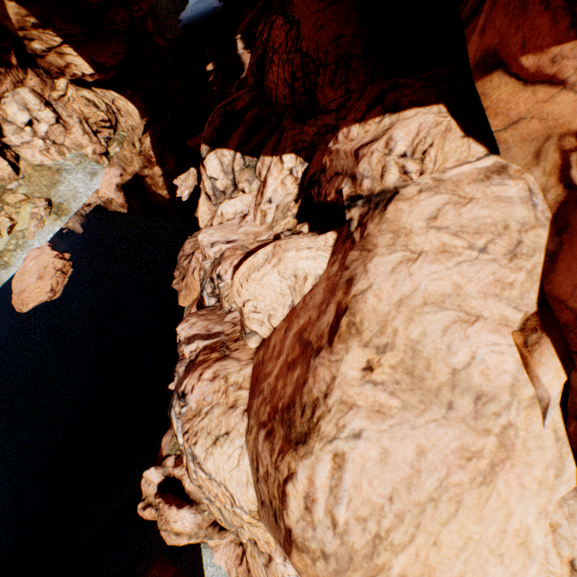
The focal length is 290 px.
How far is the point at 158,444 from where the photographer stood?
1260 centimetres

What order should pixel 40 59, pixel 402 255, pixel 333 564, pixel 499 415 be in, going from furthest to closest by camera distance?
pixel 40 59, pixel 402 255, pixel 499 415, pixel 333 564

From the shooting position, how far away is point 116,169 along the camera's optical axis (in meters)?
24.9

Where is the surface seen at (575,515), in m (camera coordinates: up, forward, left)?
(-2.64, 3.37, -3.35)

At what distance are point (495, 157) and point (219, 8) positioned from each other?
56.2 metres

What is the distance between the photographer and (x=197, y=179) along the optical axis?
22.0m

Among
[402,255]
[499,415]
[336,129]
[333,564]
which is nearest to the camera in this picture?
[333,564]

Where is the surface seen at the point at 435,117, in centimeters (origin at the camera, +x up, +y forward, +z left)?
(354, 598, -304)

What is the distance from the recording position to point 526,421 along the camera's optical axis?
3.62 metres

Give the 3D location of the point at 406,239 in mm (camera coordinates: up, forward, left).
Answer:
(817, 4797, -1956)

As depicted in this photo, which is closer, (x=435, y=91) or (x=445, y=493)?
(x=445, y=493)

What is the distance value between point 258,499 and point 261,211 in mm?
9533

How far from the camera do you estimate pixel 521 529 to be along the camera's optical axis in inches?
136

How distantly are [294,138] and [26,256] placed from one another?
21118 millimetres

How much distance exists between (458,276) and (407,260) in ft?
2.52

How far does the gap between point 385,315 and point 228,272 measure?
6.74 m

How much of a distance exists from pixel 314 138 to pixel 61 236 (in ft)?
68.6

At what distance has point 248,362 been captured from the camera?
6988 mm

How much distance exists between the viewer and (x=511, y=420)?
362 cm

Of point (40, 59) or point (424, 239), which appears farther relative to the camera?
point (40, 59)

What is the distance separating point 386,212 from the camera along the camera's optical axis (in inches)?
209

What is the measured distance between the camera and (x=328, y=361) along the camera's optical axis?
14.5ft
